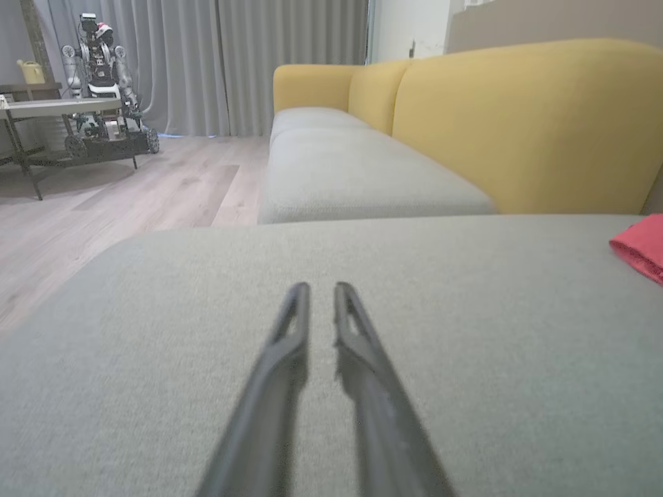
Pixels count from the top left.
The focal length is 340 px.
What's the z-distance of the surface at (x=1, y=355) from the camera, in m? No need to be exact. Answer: Around 0.3m
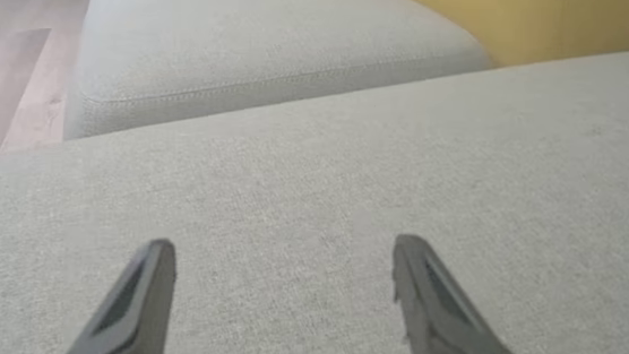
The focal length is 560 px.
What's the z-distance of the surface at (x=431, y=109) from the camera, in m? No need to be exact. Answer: Around 0.4m
